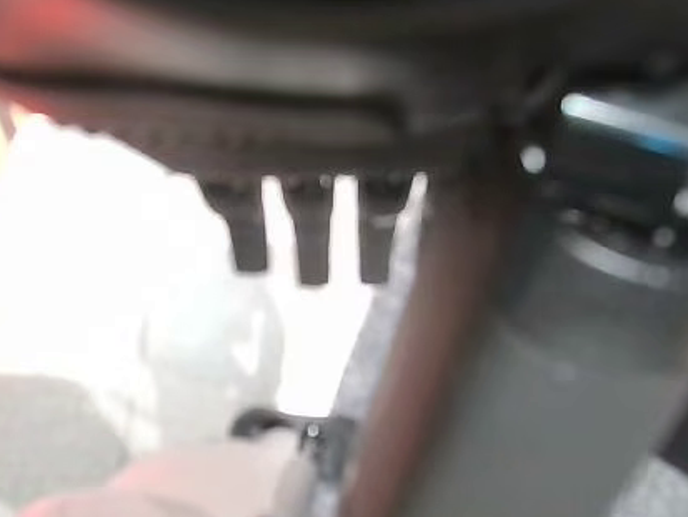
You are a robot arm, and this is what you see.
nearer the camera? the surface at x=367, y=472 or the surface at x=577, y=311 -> The surface at x=577, y=311
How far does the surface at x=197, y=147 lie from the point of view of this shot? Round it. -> Approx. 7 centimetres
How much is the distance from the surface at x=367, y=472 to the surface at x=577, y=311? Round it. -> Approx. 5 centimetres
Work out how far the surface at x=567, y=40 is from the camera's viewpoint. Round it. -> Approx. 5 centimetres
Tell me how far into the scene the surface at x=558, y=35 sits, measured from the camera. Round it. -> Approx. 5 centimetres
